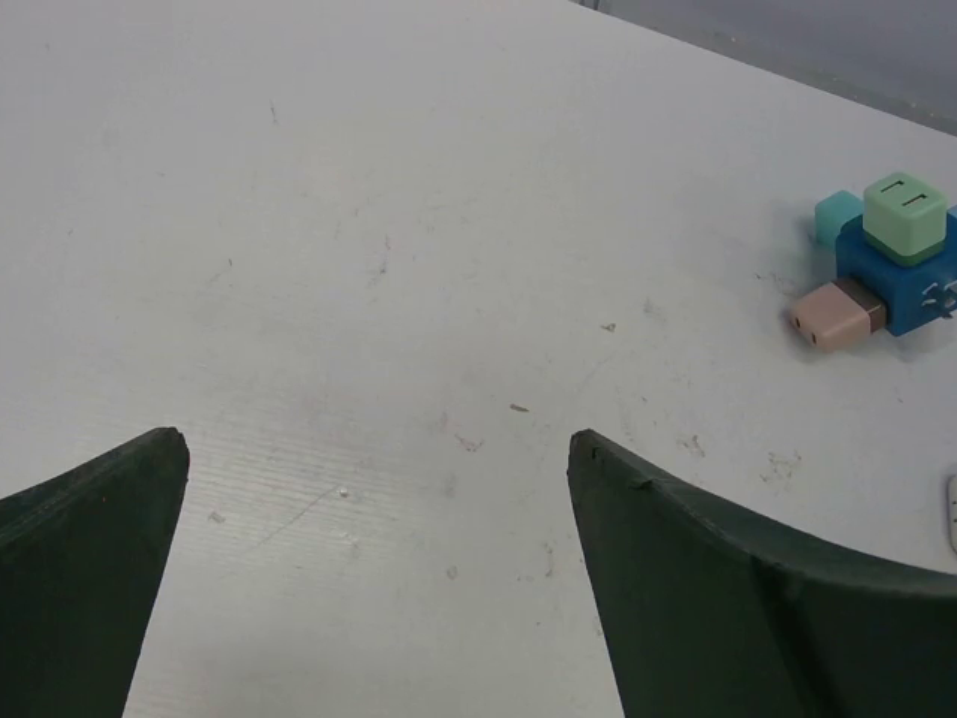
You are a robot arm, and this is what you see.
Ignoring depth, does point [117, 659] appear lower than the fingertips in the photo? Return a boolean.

True.

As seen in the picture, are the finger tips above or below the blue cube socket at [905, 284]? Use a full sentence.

In the picture, the finger tips are below the blue cube socket at [905, 284].

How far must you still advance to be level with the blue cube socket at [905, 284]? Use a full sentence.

The axial distance from the jaws to the blue cube socket at [905, 284] is 0.22 m.

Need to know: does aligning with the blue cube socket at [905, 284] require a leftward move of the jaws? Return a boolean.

False

